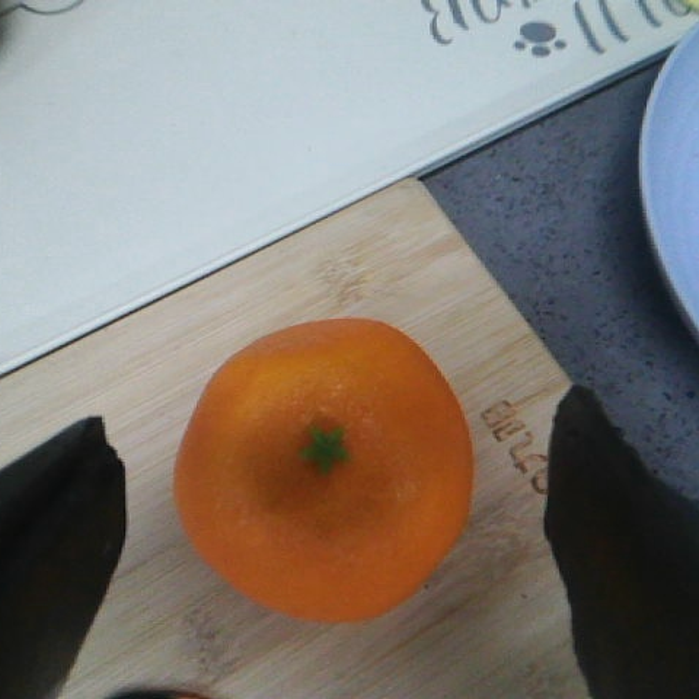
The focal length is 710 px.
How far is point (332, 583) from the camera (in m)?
0.156
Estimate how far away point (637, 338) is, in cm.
24.3
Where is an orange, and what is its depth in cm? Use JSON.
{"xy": [324, 479], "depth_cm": 15.8}
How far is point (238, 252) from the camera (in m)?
0.247
